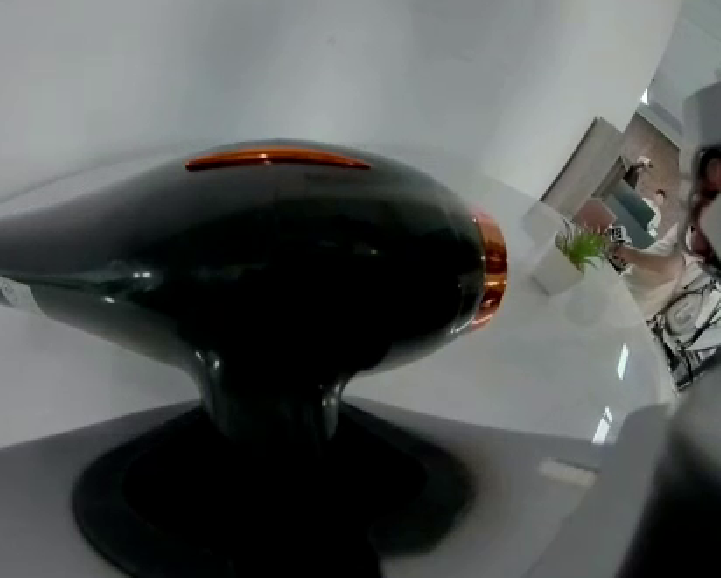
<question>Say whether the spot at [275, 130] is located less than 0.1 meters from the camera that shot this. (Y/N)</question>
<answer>N.</answer>
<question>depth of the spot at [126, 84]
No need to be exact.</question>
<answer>0.13 meters.</answer>
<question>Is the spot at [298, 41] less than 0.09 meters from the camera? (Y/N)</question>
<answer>N.</answer>
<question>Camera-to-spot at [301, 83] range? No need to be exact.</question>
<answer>0.24 meters.</answer>
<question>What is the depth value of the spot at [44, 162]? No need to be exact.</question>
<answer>0.12 meters.</answer>
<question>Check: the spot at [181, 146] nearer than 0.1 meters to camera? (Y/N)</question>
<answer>N.</answer>
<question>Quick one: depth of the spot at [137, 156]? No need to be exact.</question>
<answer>0.19 meters.</answer>
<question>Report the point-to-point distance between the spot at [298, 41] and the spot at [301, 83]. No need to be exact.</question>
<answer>0.05 meters.</answer>
